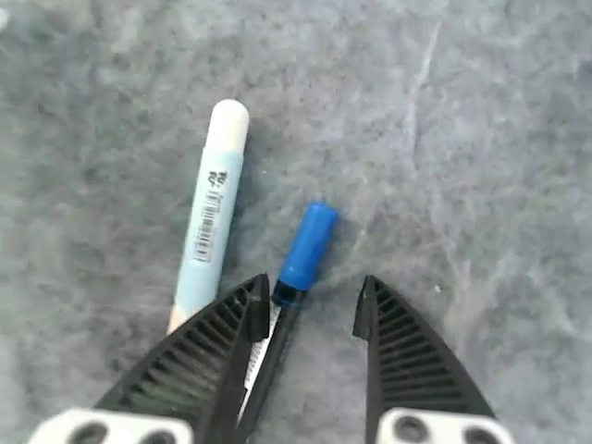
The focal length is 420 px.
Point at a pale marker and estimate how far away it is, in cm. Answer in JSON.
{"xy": [214, 217], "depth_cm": 12.2}
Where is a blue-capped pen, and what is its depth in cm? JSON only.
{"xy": [308, 243], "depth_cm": 12.3}
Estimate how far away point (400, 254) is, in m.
0.127
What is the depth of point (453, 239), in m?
0.124
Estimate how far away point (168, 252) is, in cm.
14.0
